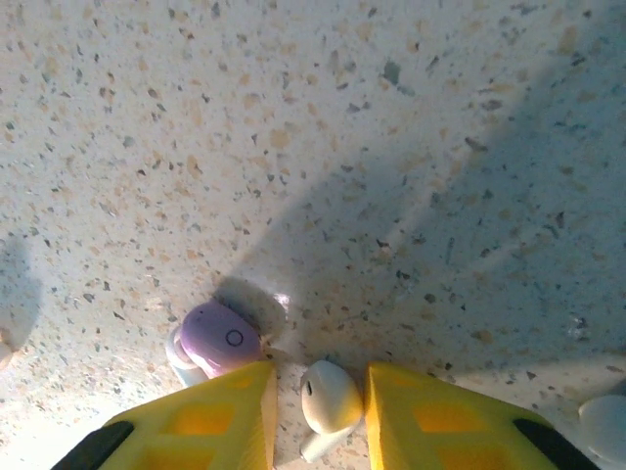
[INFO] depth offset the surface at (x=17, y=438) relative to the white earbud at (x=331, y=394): 0.069 metres.
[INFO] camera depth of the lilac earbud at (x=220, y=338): 0.092 metres.
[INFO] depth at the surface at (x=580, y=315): 0.075 metres.
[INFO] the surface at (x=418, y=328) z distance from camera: 0.087 metres.
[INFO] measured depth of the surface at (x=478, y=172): 0.073 metres.
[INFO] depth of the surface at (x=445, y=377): 0.088 metres.
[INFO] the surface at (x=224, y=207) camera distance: 0.094 metres.
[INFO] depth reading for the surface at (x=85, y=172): 0.105 metres.
